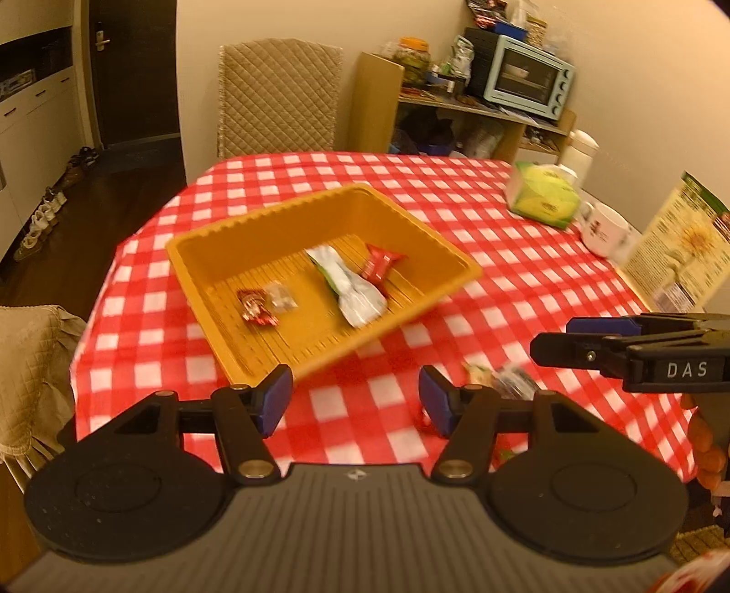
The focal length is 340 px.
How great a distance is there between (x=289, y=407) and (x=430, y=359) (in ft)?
0.488

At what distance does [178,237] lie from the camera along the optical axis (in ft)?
1.078

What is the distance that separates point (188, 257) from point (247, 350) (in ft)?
0.400

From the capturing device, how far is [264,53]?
2.998 ft

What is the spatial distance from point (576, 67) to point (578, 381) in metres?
1.499

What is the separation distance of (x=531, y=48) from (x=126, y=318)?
1.520 m

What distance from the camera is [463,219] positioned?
55.4 cm

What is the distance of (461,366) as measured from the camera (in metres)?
0.341

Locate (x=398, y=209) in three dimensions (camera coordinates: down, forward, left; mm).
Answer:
(-99, 417, -52)

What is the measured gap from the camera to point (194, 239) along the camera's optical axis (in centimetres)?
33.6

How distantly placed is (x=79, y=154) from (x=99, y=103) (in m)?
0.511

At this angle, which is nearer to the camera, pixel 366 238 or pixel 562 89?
pixel 366 238

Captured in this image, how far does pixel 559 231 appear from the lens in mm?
593

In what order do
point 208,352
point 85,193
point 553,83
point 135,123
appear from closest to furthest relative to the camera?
point 208,352
point 553,83
point 85,193
point 135,123

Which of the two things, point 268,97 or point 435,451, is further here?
point 268,97

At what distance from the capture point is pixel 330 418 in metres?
0.282

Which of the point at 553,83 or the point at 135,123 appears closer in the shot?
the point at 553,83

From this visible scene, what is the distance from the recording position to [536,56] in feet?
3.287

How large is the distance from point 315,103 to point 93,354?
3.612 ft

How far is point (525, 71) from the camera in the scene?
1.094 meters

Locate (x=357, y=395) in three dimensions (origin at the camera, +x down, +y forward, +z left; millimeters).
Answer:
(97, 302, 0)

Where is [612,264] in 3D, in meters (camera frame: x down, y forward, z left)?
(-0.050, 0.546, -0.516)

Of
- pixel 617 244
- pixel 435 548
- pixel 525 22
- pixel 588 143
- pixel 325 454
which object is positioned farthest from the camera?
pixel 525 22
